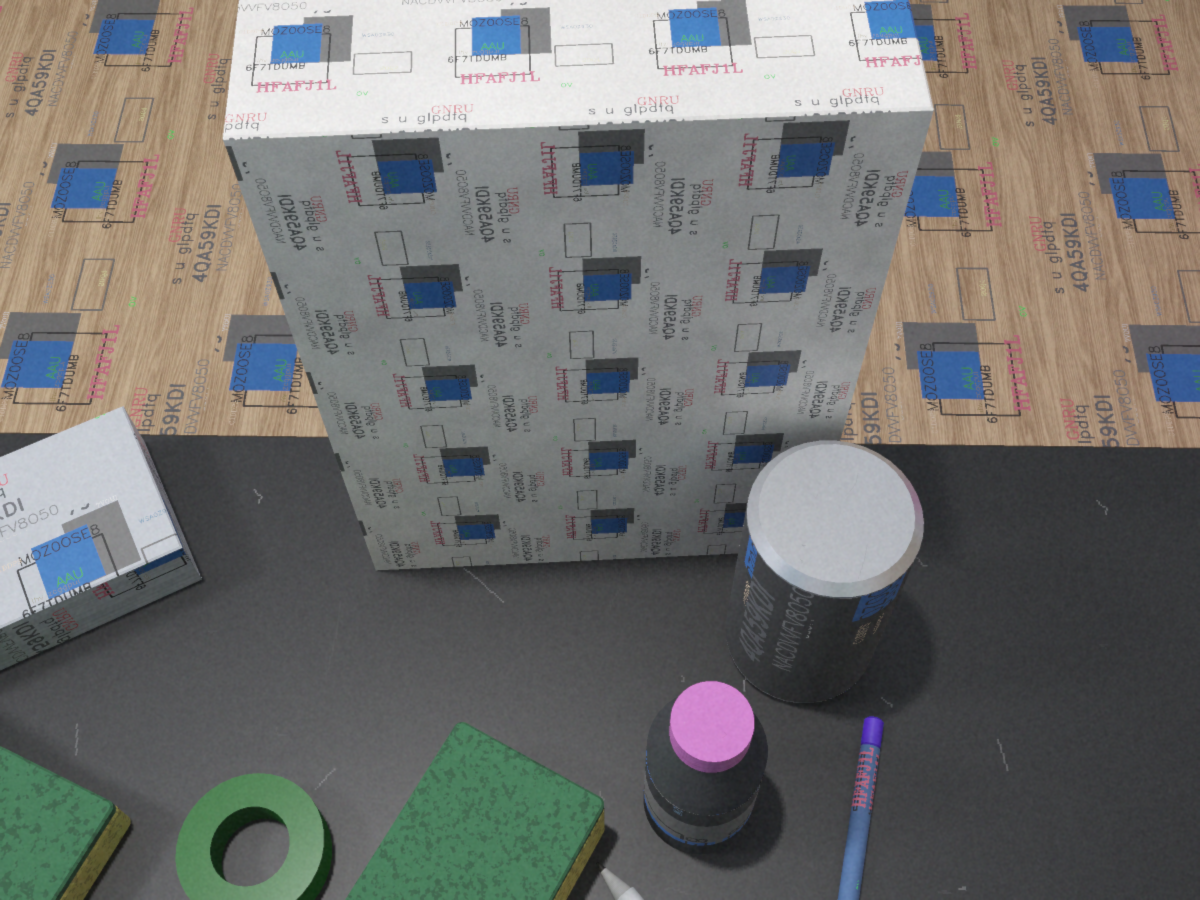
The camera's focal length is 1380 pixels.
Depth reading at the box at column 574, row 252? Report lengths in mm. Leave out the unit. 440
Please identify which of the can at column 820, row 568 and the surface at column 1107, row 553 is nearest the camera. can at column 820, row 568
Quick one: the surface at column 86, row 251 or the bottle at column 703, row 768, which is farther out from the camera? surface at column 86, row 251
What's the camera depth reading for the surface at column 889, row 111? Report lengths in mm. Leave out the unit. 392
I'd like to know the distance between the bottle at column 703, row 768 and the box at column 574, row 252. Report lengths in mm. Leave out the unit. 192
